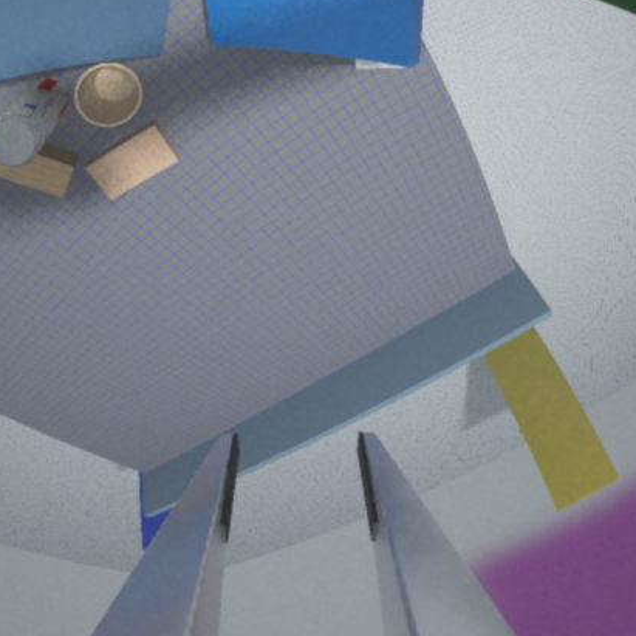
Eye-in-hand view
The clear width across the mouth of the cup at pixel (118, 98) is 6 centimetres.
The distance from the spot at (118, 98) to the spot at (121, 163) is 8 centimetres.
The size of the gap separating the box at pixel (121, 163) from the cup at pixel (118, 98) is 3 centimetres.
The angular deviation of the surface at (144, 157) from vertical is 90°.
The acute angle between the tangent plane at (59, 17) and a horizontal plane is 35°.
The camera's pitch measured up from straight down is 48°.
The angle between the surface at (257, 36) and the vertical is 44°.
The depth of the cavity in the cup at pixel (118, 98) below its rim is 5 centimetres.
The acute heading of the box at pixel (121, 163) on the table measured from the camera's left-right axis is 20°.
